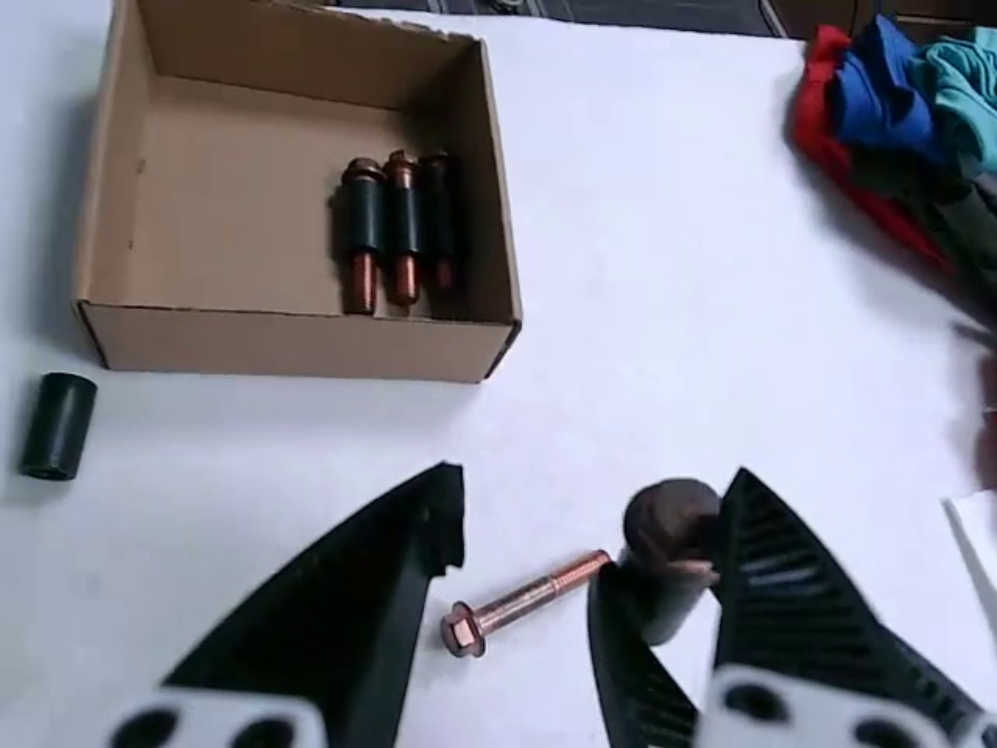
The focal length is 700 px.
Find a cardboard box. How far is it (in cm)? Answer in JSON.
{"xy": [296, 340], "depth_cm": 26.0}
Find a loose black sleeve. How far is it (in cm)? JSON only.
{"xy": [58, 426], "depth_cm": 24.0}
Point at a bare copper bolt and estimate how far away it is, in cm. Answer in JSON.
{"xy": [524, 602], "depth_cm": 26.8}
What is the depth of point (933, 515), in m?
0.352
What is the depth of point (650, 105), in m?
0.423
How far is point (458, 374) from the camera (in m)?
0.301
